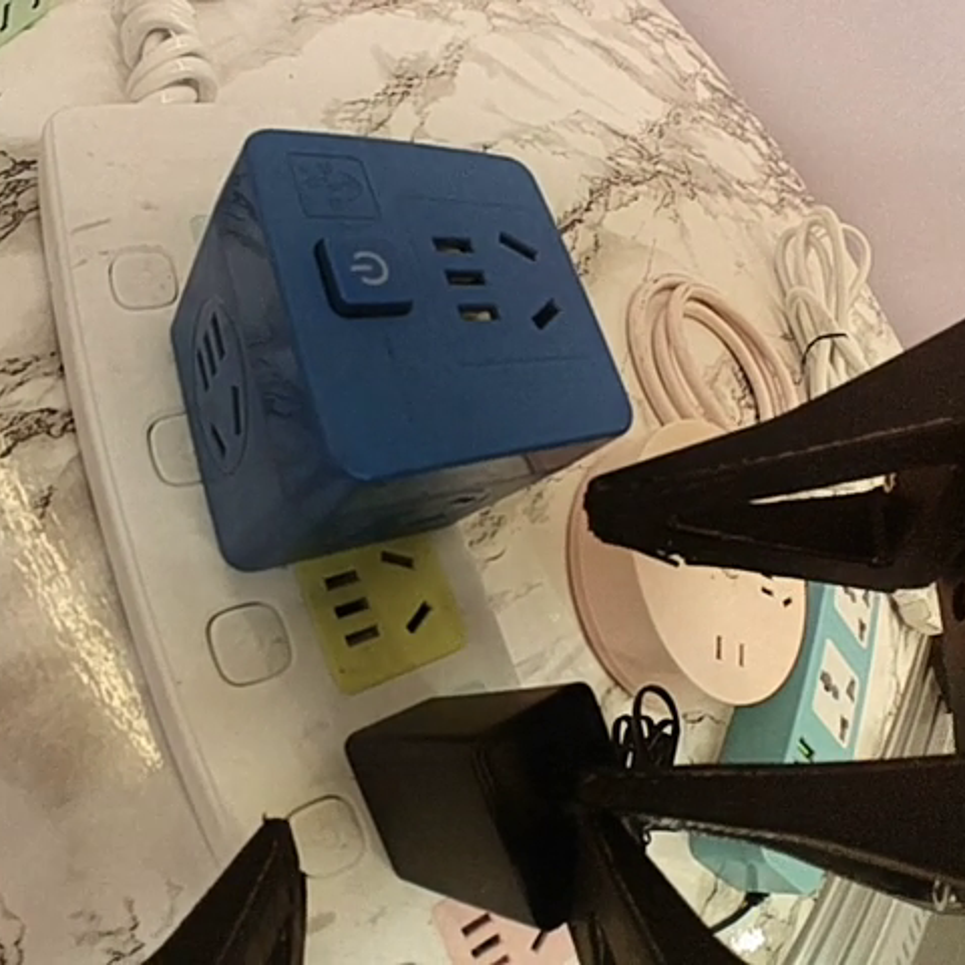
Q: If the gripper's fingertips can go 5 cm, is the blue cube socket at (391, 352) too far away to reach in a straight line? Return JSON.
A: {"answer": true}
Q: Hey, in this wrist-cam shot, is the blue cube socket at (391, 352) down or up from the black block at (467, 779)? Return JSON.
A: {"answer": "up"}
